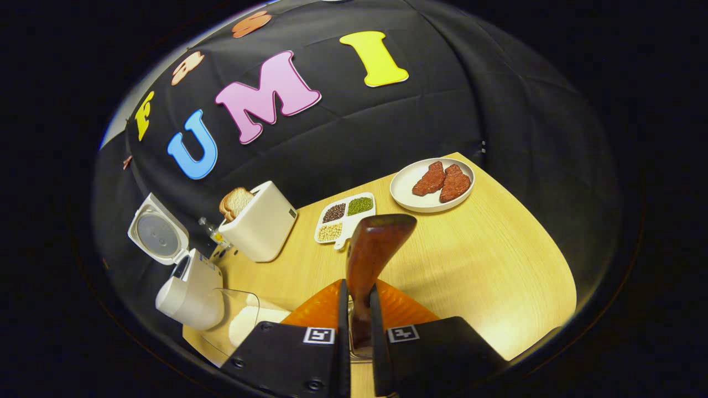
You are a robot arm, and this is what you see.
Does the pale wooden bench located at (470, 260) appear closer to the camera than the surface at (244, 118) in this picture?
yes
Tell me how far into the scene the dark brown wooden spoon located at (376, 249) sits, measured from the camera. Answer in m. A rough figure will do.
0.09 m
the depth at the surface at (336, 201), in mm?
515 mm
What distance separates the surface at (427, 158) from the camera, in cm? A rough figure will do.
62 cm
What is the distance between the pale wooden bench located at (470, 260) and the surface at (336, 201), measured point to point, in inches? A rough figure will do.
16 in
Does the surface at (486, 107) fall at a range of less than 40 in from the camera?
yes
